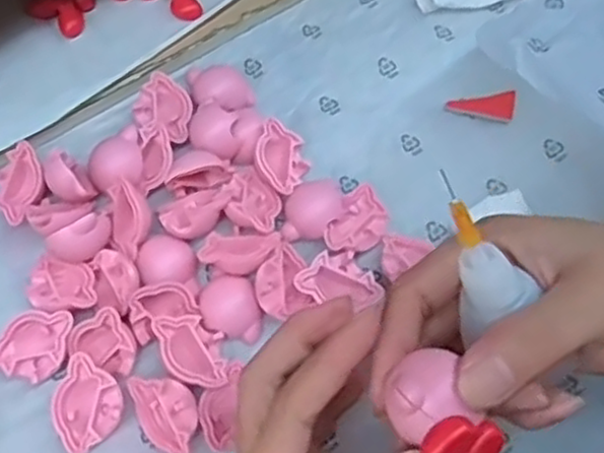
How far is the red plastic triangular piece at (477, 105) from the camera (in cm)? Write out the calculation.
Endpoints: (445, 109), (516, 97)
Real size ≈ 3.6 cm
Size in the image = √((516 − 445)² + (109 − 97)²) = 72 px
Focal length ≈ 720 px
Distance from the camera = focal length × real size ÷ size in the image = 720 × 3.6 ÷ 72 = 36.0 cm
